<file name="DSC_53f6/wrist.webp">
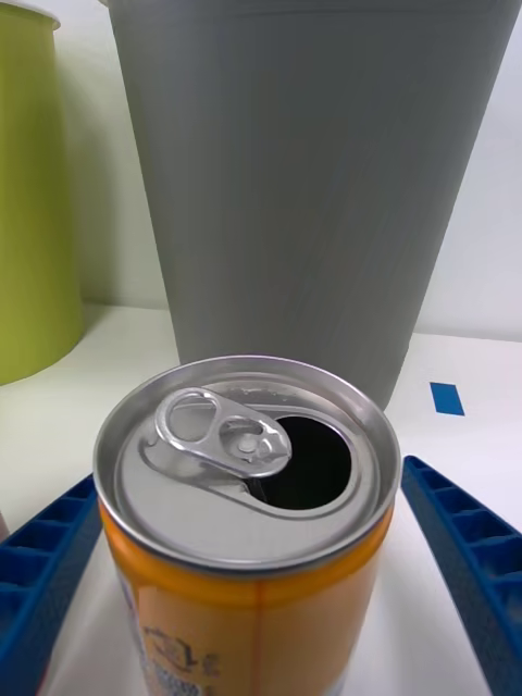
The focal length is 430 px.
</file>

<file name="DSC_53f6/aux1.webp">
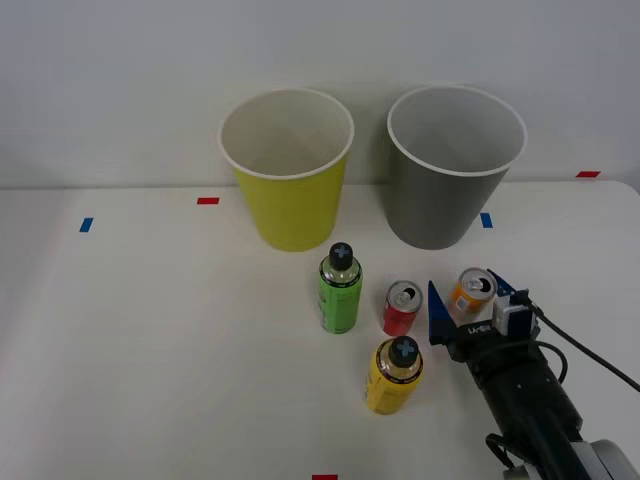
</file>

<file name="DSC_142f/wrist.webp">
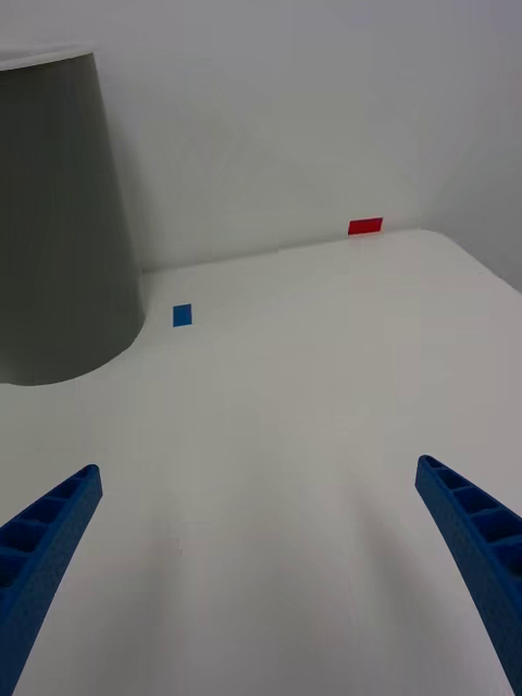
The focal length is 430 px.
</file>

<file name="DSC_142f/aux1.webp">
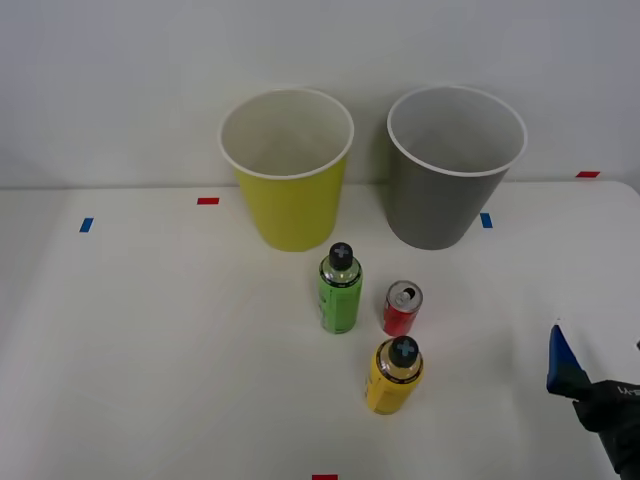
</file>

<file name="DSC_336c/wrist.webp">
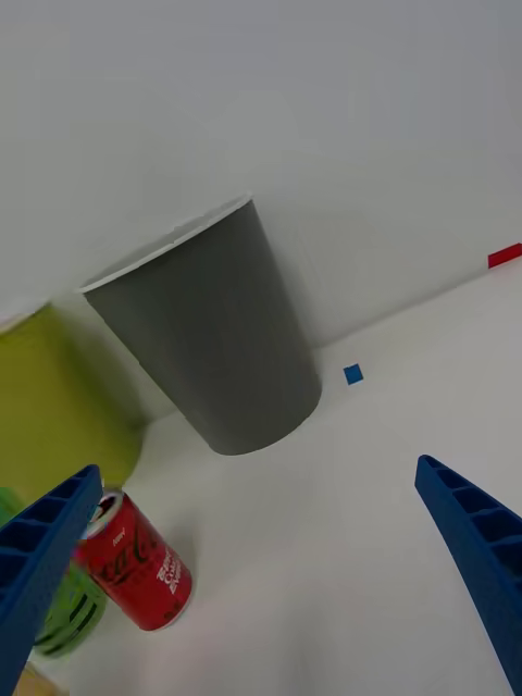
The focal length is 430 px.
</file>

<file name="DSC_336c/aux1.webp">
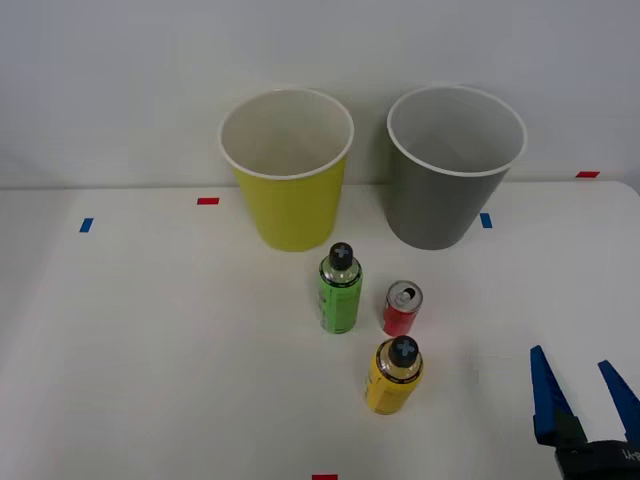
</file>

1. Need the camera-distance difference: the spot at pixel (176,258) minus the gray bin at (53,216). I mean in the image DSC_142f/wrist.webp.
0.225 m.
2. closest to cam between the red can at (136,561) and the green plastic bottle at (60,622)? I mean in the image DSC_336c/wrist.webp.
The red can.
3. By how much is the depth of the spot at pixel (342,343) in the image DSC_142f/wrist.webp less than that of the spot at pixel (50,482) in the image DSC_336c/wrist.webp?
0.084 m.
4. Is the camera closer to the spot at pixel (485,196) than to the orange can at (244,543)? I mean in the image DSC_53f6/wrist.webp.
Nope.
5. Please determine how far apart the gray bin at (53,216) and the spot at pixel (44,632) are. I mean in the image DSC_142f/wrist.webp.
0.255 m.
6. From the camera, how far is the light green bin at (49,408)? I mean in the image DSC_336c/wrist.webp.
0.462 m.
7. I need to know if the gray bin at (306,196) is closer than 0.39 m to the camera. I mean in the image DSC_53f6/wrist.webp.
Yep.
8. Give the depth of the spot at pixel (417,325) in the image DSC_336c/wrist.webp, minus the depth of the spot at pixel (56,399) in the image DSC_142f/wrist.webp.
0.173 m.
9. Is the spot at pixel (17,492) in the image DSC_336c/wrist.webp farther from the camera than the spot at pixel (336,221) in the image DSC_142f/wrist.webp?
Nope.
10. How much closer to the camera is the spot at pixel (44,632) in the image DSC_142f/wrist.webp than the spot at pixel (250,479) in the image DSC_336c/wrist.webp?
0.200 m.
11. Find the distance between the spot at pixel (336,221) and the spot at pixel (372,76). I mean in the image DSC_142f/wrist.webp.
0.157 m.
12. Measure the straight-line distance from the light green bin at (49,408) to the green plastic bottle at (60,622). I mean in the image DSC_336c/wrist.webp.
0.213 m.
